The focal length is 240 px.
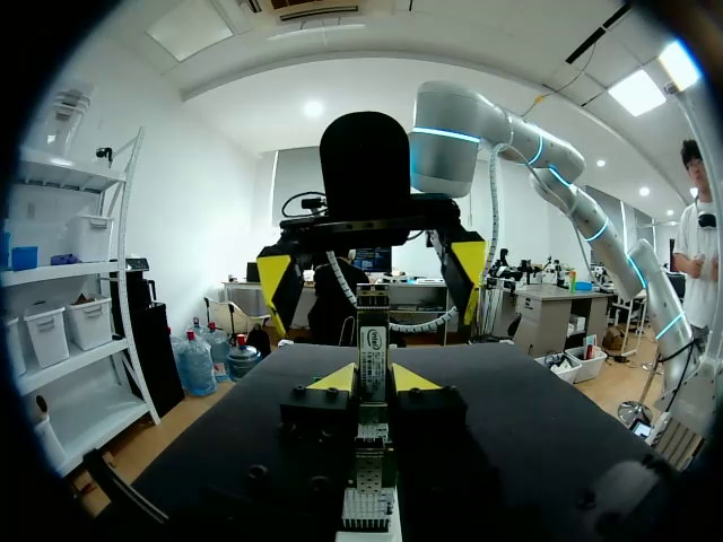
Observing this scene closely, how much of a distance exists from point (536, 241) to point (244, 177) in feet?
13.433

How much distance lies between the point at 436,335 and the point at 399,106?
2.693 metres

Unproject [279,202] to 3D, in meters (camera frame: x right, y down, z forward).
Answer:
(-1.285, -1.012, 2.990)

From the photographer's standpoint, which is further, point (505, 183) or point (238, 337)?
point (505, 183)

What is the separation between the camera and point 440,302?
2.778 meters

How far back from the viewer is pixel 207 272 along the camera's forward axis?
2094mm

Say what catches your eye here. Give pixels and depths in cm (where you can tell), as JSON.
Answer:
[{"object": "network port", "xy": [369, 471], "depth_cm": 10.1}, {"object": "optical module", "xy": [371, 353]}]

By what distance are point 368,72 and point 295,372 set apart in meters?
2.109

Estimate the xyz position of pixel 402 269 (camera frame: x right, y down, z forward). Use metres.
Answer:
(0.373, -0.085, 2.965)

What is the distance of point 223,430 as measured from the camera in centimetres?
24.2

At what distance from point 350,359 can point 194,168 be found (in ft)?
8.009

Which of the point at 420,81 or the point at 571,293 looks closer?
the point at 420,81

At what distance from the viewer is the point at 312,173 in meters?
2.941

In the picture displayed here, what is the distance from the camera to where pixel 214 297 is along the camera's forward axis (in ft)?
7.239

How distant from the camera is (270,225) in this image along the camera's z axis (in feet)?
9.883

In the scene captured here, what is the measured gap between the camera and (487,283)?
2377 mm

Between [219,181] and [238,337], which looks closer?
[238,337]

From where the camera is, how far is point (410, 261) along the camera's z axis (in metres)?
2.951
